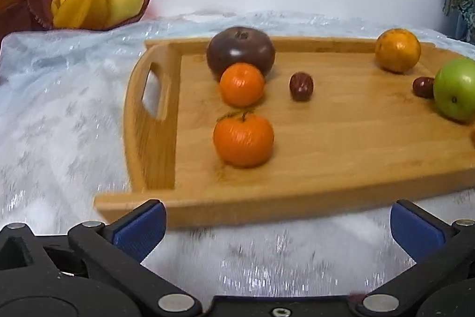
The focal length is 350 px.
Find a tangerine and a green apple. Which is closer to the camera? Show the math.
Tangerine: pixel (241, 137), depth ~ 21.3 cm
Green apple: pixel (463, 87), depth ~ 27.3 cm
Compare the depths: 21.3 < 27.3
Closer: tangerine
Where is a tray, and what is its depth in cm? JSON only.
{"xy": [366, 144], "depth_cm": 26.0}
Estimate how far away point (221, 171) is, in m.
0.221
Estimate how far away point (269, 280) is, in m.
0.167
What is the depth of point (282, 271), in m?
0.173
